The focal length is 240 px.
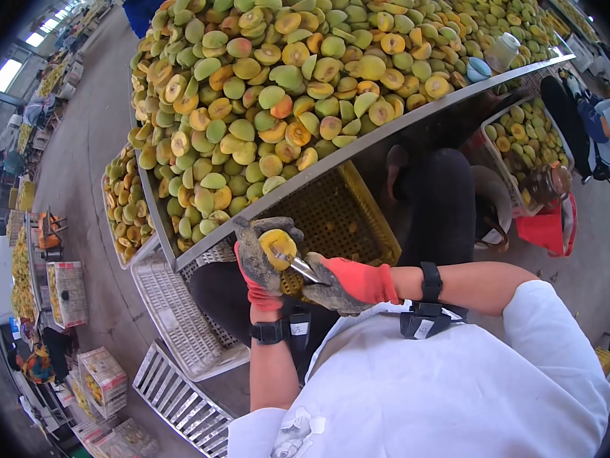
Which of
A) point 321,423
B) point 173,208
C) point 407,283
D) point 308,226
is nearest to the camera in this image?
point 321,423

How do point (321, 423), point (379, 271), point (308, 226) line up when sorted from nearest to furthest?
point (321, 423), point (379, 271), point (308, 226)

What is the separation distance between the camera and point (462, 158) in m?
0.385

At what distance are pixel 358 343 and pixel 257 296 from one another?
0.166 meters

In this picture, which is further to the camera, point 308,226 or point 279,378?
point 308,226

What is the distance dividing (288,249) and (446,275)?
0.226 m

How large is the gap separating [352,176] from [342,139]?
197 mm

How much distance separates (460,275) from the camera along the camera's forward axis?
0.826ft

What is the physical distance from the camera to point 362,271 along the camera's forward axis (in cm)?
29.9

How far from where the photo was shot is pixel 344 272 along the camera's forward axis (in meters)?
0.302

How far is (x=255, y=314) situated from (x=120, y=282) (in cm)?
131.2

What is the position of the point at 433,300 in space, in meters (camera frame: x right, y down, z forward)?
(0.163, 0.090, 0.255)

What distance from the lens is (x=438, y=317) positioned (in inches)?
10.06

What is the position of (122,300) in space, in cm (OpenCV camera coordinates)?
(-112.7, 42.1, 106.4)

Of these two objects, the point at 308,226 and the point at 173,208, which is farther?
the point at 308,226

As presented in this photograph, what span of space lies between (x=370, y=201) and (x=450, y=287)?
39.5 cm

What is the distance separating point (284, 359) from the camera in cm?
32.7

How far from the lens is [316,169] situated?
46.1 cm

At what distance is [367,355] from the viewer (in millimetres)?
271

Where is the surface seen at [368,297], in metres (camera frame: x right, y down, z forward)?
(0.080, 0.087, 0.281)

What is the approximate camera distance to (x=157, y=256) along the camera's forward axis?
0.868 metres

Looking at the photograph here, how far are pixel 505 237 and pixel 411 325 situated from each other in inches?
21.66
